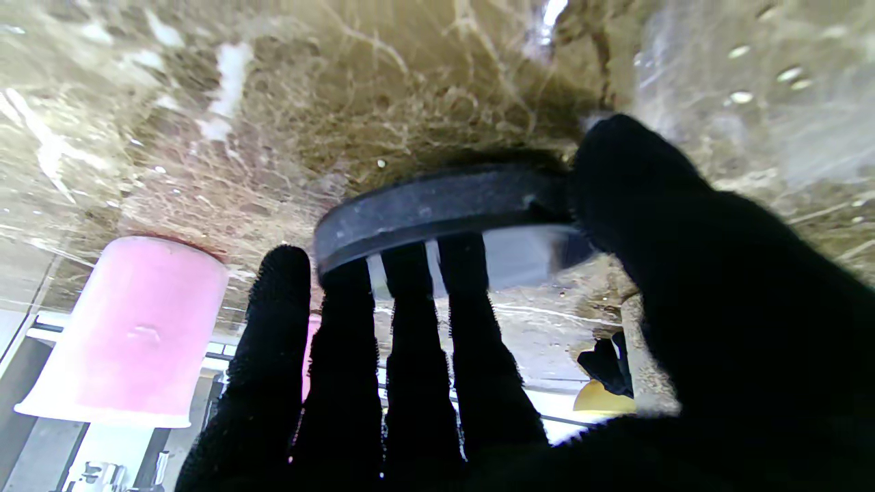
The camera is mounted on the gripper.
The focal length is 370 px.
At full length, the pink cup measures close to 8.0 centimetres.
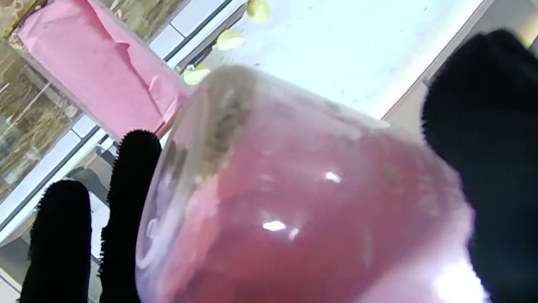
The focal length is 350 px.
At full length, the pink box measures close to 10.1 centimetres.
